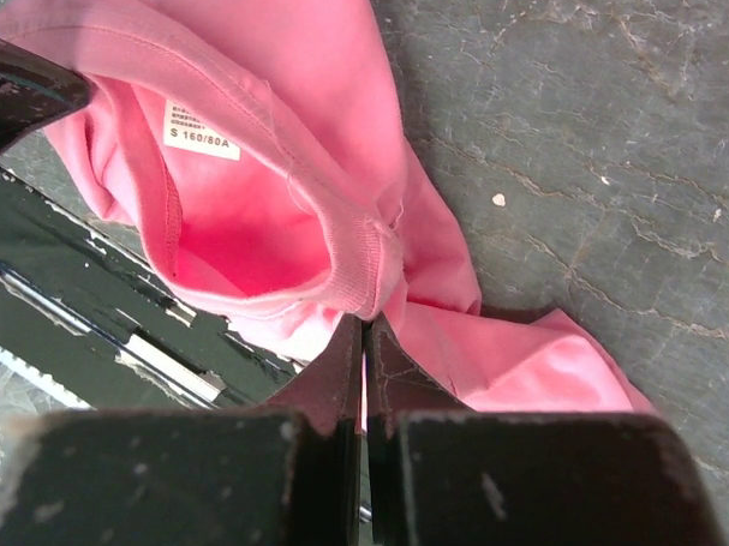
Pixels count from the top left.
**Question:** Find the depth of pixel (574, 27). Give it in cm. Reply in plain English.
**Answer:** I'd say 23.3 cm.

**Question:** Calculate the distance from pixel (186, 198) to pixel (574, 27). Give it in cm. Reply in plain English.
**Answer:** It comes to 20.7 cm.

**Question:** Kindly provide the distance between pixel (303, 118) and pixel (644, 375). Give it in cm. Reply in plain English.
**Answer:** Somewhere around 23.2 cm.

